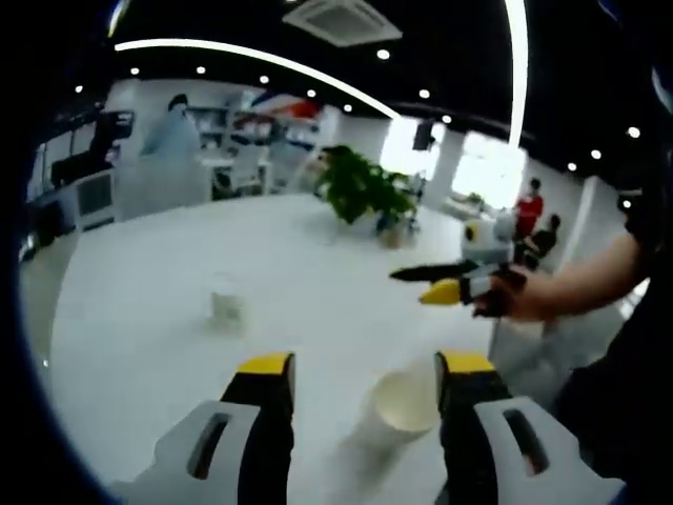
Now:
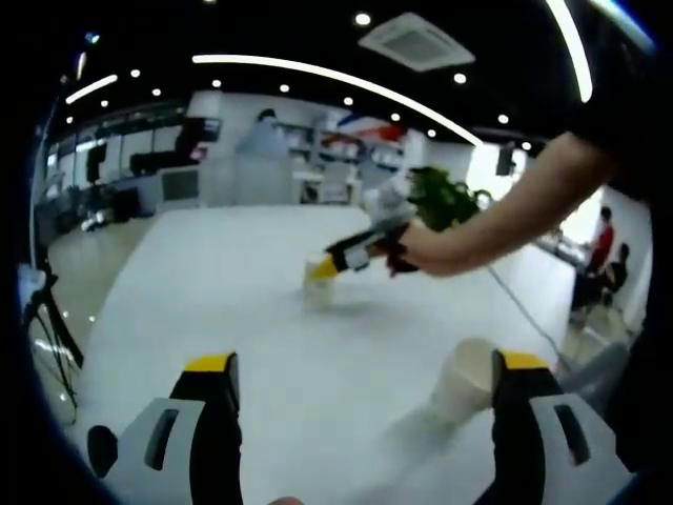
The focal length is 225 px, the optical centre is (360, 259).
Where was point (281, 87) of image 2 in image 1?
[197, 70]
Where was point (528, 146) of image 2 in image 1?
[448, 119]
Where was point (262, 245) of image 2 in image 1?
[172, 263]
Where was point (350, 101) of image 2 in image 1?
[266, 79]
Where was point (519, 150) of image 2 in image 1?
[439, 124]
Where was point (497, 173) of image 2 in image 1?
[414, 147]
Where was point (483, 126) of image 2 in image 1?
[402, 101]
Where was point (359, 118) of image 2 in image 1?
[274, 96]
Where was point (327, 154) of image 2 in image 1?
[239, 135]
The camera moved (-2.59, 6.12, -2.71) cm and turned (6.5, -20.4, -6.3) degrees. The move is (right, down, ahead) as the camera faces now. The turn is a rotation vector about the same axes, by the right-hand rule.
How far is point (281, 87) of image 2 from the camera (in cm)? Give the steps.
Same point in image 1: (197, 70)
Lens distortion: too large to triangulate
Depth by eye ≈ 358.0 cm
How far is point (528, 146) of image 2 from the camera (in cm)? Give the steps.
Same point in image 1: (448, 119)
Lens distortion: too large to triangulate
Depth by eye ≈ 367.9 cm
